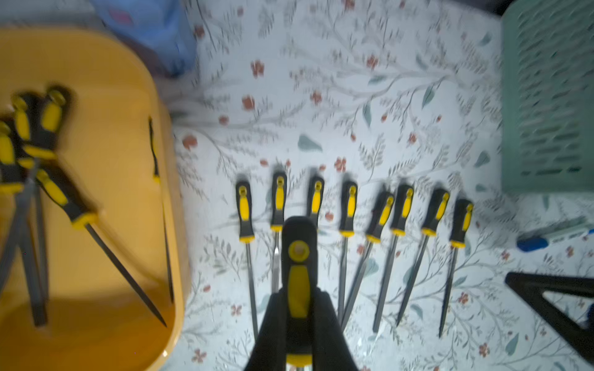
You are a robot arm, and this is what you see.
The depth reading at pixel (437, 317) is 27.1 centimeters.
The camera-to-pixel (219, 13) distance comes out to 23.1 centimeters.
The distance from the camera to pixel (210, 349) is 21.5 centimeters.
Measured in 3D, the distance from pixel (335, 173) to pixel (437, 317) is 22.1 centimeters.
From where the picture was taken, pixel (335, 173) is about 25.1 centimeters away.
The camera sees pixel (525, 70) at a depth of 28.1 centimeters.
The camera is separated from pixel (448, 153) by 28.4 centimeters.
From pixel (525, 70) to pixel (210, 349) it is 50.7 centimeters.
